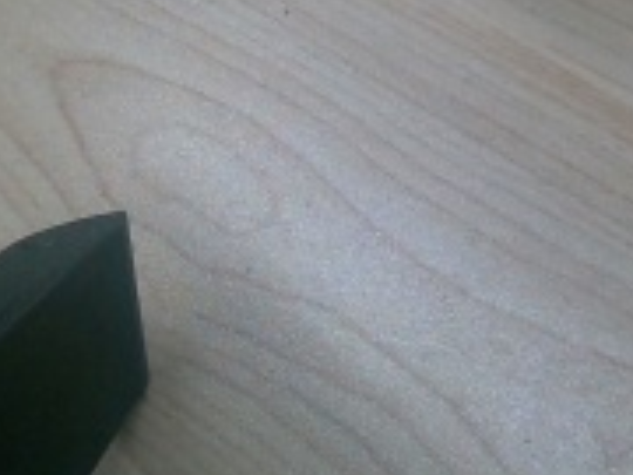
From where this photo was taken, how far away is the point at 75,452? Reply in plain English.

Looking through the camera, the point at 75,452 is about 6.9 centimeters away.

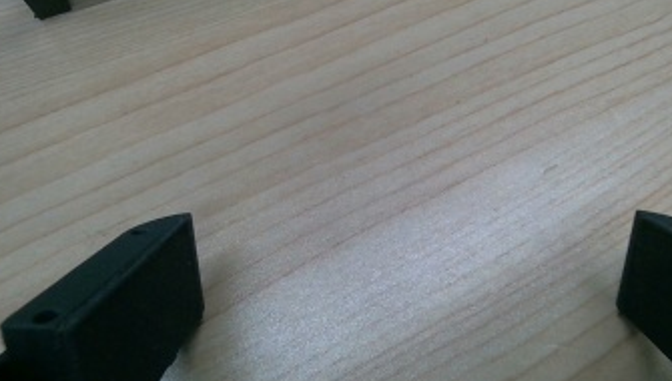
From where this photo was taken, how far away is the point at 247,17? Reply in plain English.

Looking through the camera, the point at 247,17 is about 13.6 centimeters away.

